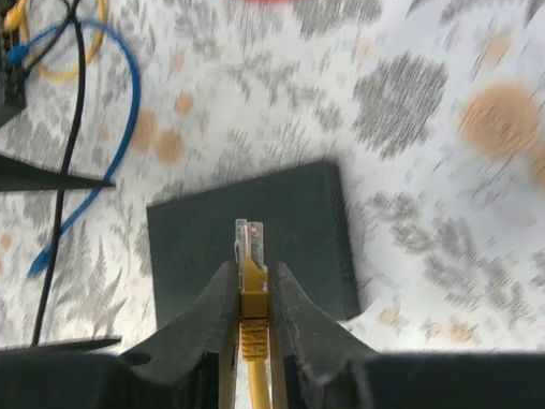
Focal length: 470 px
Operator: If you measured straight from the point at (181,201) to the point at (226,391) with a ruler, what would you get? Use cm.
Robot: Approximately 26.4cm.
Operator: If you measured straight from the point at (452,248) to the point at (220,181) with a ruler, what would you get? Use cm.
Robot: Approximately 17.6cm.
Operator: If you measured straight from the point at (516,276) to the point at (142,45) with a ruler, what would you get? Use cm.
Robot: Approximately 35.2cm.
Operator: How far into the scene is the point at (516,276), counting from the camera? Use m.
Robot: Close to 0.248m.
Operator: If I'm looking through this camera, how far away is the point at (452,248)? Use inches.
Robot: I'd say 10.5in.
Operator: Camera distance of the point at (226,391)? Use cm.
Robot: Roughly 9.3cm.
